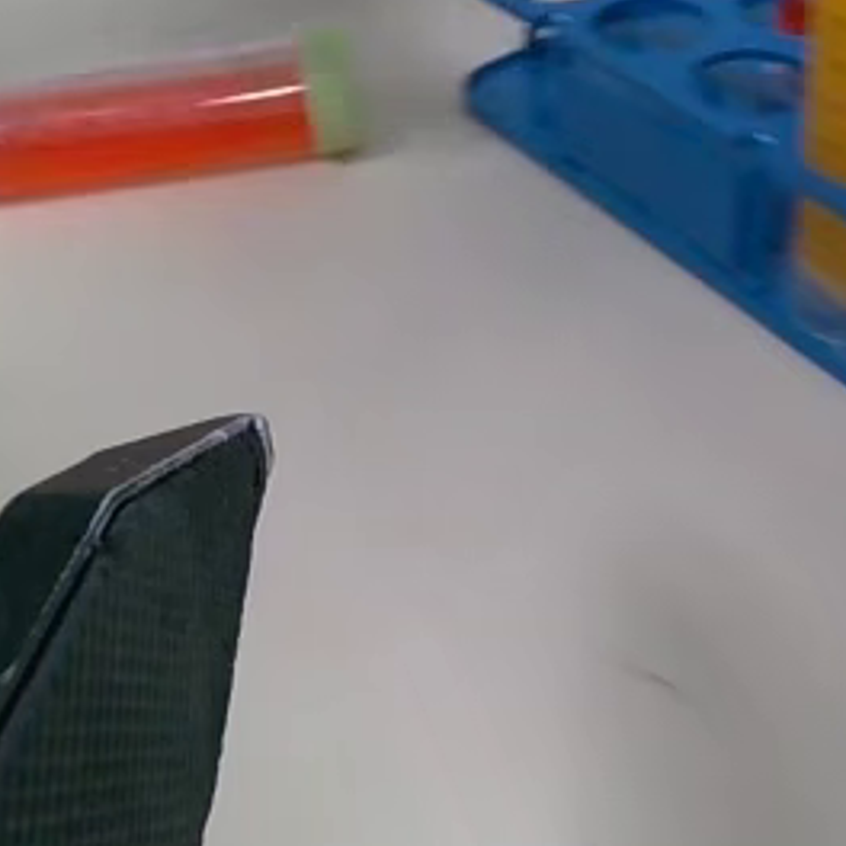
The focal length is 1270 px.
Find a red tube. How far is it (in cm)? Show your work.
Position in the image: (123, 123)
Opposite edges: (109, 75), (130, 186)
Apparent span = √((130 - 109)² + (186 - 75)²) = 113 px
Real span ≈ 2.8 cm
Distance from the camera = focal length × real span / apparent span = 1270 × 2.8 / 113 = 31.5 cm
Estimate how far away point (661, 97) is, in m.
0.28
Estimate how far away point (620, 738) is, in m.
0.20
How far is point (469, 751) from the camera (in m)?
0.20
